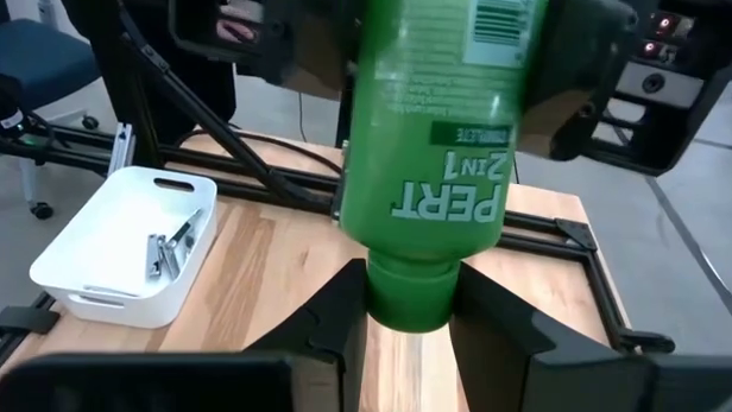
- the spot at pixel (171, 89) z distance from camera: 0.509 m
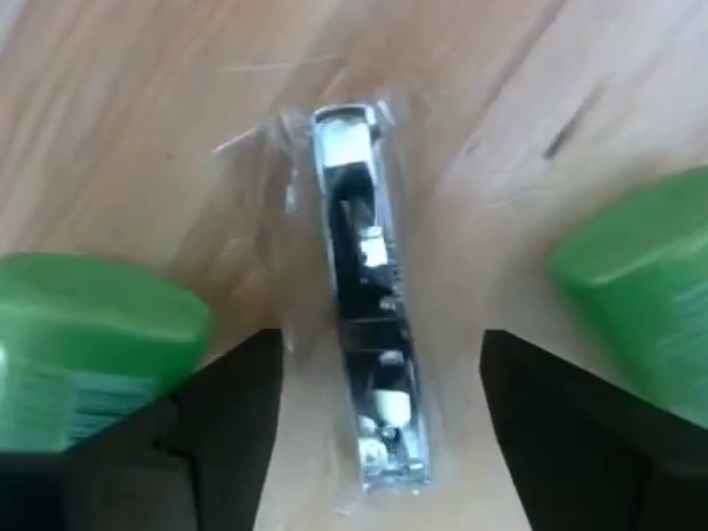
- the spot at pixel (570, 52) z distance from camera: 0.098 m
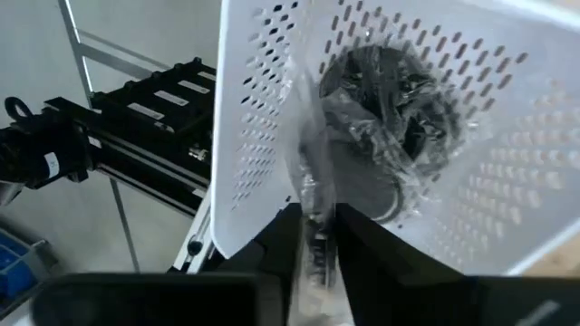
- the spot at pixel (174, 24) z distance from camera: 1.222 m
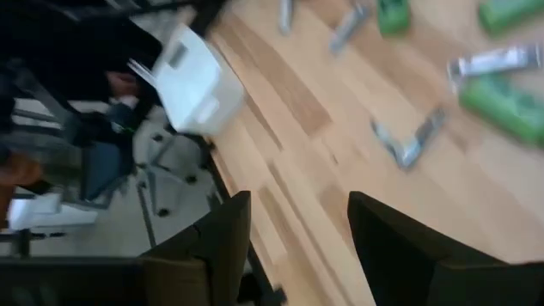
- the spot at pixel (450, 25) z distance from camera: 0.337 m
